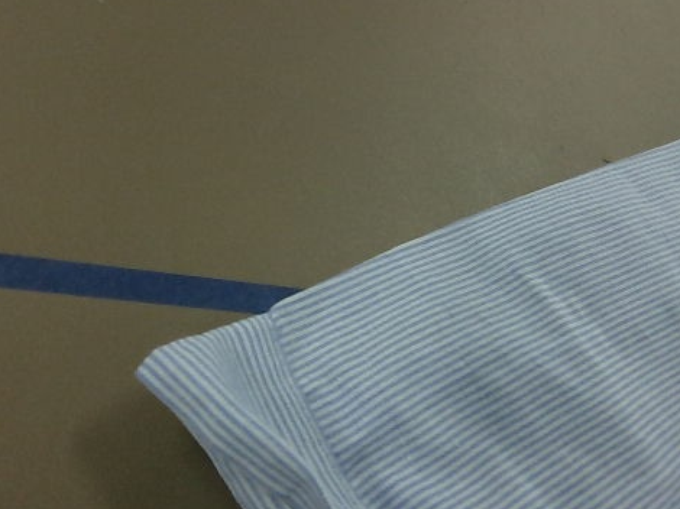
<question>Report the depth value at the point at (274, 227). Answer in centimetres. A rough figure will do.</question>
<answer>approx. 21 centimetres</answer>
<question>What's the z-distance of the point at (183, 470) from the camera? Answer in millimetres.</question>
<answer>approx. 165 millimetres</answer>
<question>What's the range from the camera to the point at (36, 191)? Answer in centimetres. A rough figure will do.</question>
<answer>approx. 19 centimetres</answer>
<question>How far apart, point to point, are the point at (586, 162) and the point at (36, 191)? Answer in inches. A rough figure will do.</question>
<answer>approx. 8 inches</answer>
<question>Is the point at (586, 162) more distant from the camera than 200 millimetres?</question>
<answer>yes</answer>
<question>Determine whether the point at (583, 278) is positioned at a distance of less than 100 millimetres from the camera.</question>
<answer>no</answer>
